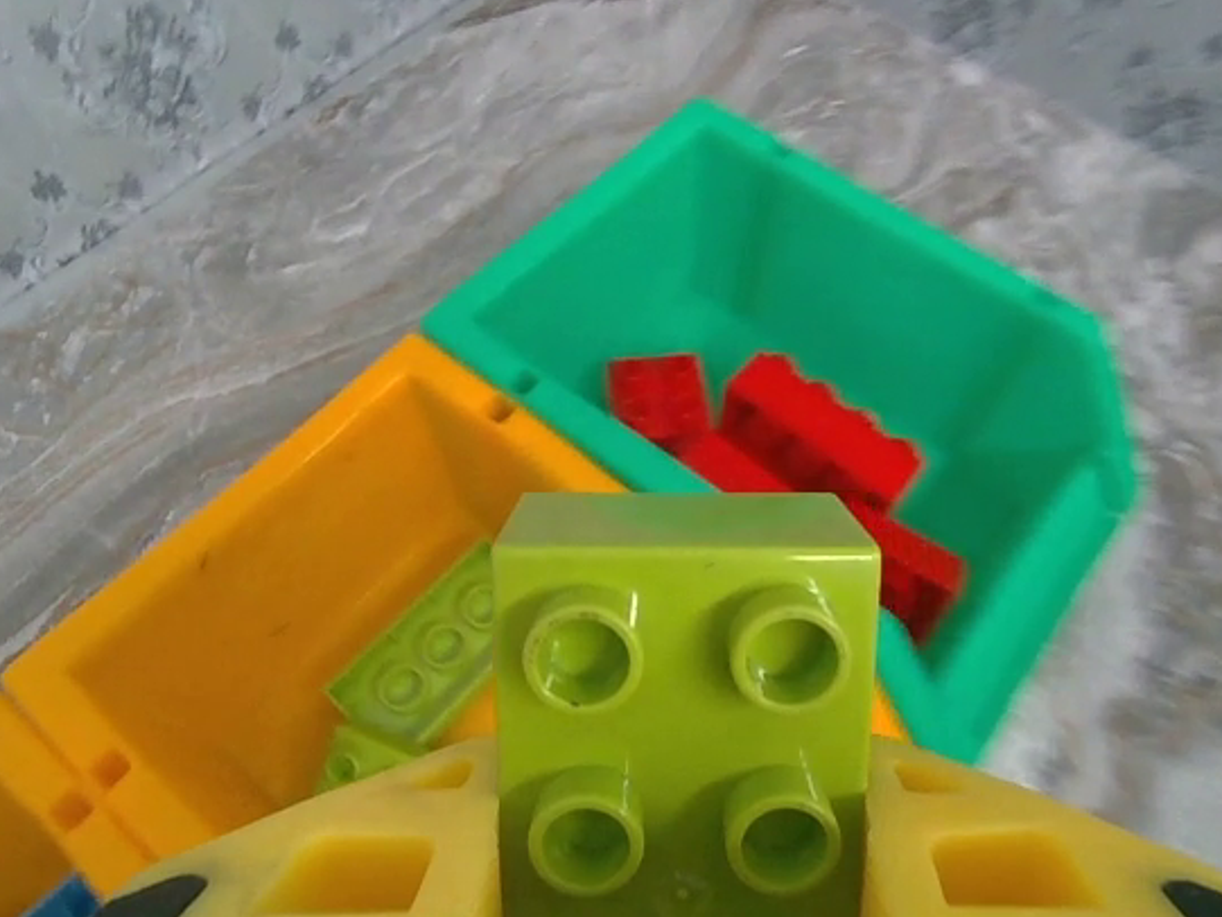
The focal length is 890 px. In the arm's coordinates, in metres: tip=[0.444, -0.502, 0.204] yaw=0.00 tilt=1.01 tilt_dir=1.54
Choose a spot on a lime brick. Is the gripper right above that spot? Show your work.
Lime brick: pixel (687, 638)
Spot straight below the gripper: (678, 791)
Offset right in the image ~ 0.000 m
Offset up in the image ~ 0.006 m
Image right, in the arm's axes = (cos(yaw), sin(yaw)) = (cos(0.00), sin(0.00)) = (1.000, 0.000)
Image up, in the arm's axes = (-sin(yaw), cos(yaw)) = (0.000, 1.000)
Move = offset right * image right + offset up * image up = 0.000 * (1.000, 0.000) + 0.006 * (0.000, 1.000) = (0.000, 0.006) m
Target = tip + move = (0.444, -0.502) + (0.000, 0.006) = (0.444, -0.496) m
Distance to move = sqrt(0.000**2 + 0.006**2) = 0.006 m
Lined up (within 0.02 m)? 0.006 < 0.02, so yes
